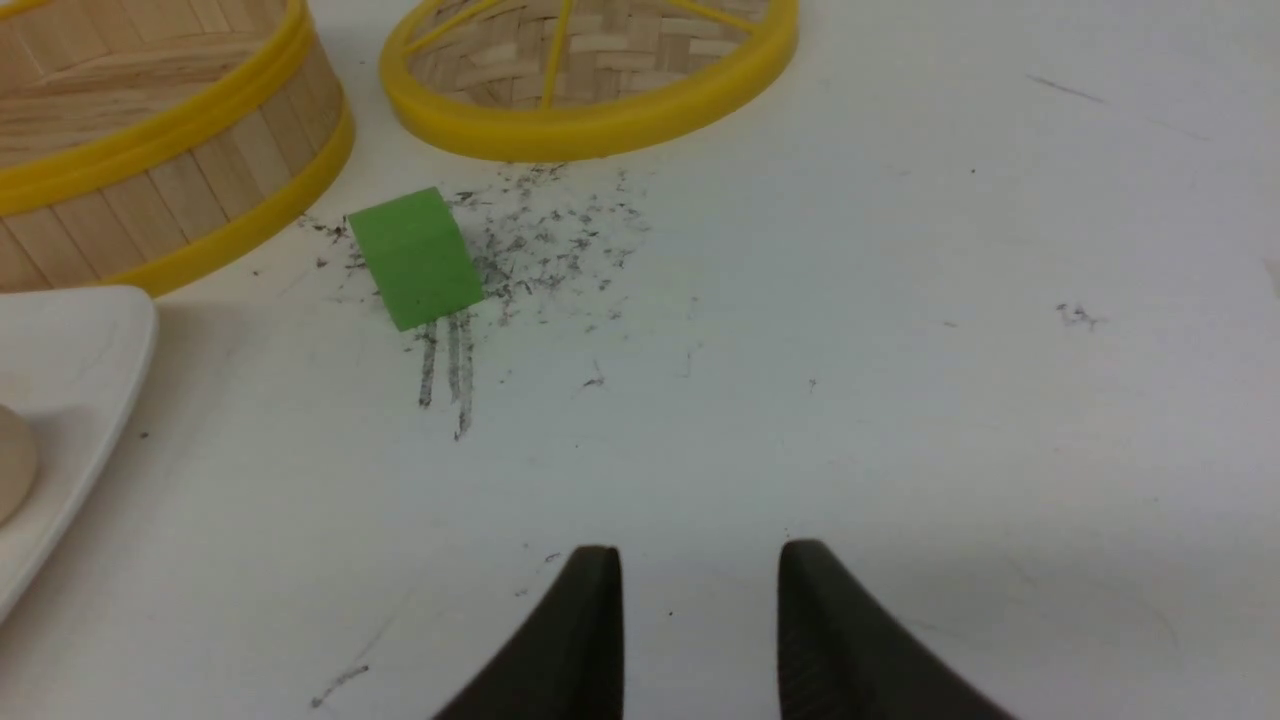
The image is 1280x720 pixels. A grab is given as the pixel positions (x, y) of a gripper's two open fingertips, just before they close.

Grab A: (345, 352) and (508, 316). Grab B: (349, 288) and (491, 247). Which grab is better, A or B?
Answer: B

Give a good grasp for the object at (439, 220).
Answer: [[351, 303], [495, 252]]

